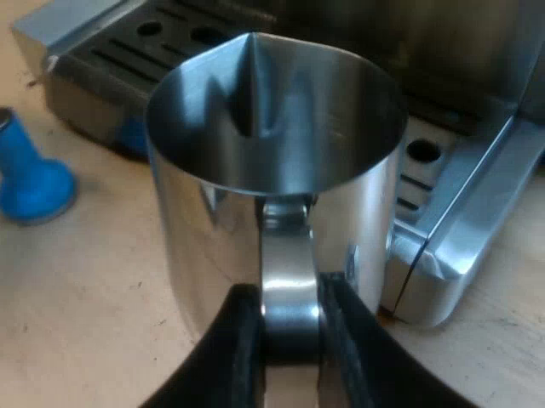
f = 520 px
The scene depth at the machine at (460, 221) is 267 mm.
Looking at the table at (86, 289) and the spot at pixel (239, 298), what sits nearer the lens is the spot at pixel (239, 298).
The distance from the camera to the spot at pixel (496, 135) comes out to 300 mm.
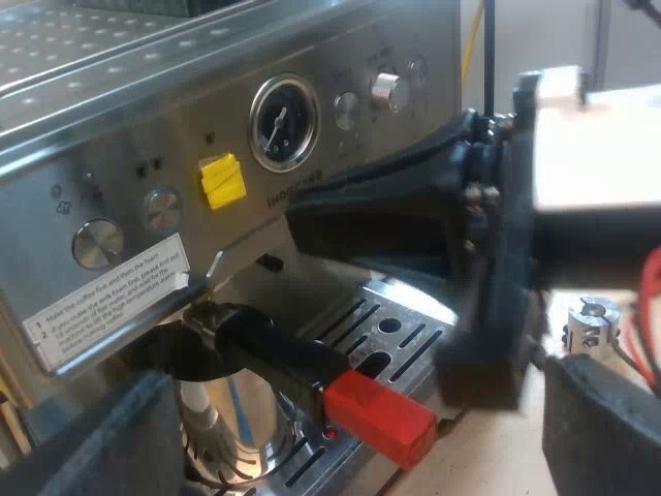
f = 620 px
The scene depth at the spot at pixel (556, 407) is 112 mm.
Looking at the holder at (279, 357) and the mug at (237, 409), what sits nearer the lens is the holder.
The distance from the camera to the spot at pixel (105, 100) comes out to 228 mm.
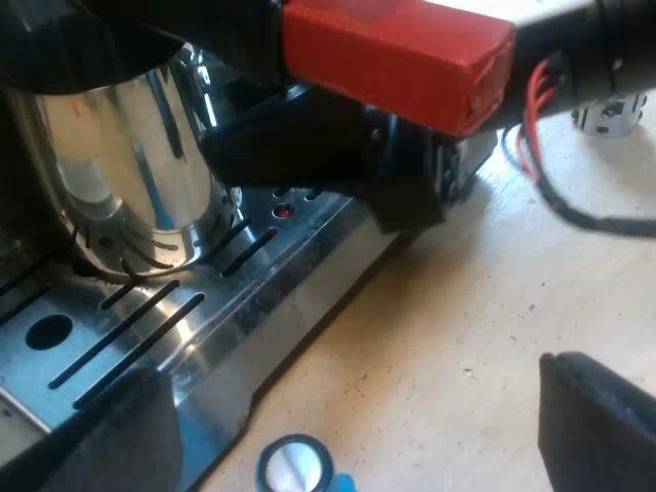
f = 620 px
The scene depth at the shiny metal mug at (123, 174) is 246 mm.
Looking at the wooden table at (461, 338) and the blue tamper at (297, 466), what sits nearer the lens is the blue tamper.
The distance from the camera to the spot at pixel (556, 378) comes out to 109 mm.
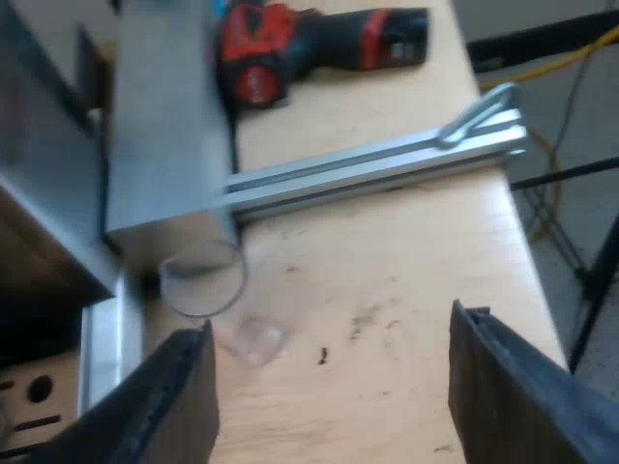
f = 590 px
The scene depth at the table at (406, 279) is 459 mm.
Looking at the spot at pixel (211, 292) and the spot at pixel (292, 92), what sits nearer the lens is the spot at pixel (211, 292).
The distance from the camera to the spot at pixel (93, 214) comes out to 426 mm.
